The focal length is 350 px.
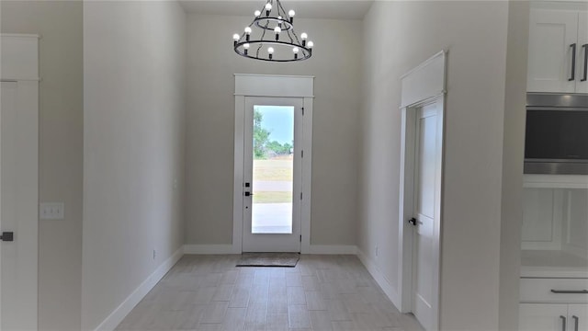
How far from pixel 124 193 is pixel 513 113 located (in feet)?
10.3

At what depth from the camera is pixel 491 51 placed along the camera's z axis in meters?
2.01

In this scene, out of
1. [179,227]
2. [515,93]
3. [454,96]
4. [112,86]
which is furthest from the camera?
[179,227]

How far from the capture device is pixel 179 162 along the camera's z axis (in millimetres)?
5227

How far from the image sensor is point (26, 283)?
251 cm

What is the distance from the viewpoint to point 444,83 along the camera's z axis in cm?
256

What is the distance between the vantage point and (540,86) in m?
1.94

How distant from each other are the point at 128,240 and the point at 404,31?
3.42m

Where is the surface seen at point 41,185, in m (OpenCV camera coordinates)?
(-1.81, 0.14, 2.53)

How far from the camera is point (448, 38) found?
254 centimetres

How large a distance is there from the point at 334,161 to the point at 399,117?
209 centimetres

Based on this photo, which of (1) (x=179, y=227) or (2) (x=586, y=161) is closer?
(2) (x=586, y=161)

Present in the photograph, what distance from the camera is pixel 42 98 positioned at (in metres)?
2.52

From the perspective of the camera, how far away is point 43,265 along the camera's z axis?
253 cm

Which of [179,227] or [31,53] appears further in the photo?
[179,227]

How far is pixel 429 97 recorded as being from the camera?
2.85 meters

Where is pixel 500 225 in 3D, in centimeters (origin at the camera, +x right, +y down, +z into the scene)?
(113, 33, 193)

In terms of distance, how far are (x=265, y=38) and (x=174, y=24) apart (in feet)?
4.60

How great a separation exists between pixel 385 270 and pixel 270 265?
1.68 m

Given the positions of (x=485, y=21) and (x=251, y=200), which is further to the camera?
(x=251, y=200)

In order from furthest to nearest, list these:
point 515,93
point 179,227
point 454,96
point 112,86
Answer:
point 179,227, point 112,86, point 454,96, point 515,93

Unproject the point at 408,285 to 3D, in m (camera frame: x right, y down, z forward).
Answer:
(1.13, 1.19, 3.49)

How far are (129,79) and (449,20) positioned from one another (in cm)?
286
